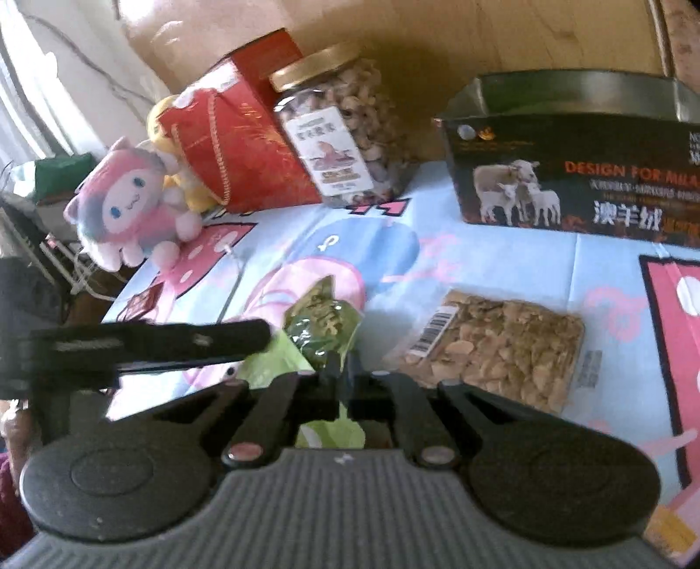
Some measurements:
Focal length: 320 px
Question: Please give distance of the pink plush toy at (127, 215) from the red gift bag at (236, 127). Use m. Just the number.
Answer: 0.209

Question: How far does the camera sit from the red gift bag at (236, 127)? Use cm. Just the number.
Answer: 31.4

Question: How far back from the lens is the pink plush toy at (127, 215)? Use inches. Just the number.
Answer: 14.9

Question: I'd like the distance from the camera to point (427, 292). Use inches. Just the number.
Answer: 7.7

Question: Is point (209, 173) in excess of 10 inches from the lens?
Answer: yep

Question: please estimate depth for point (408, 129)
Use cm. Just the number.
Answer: 34.0

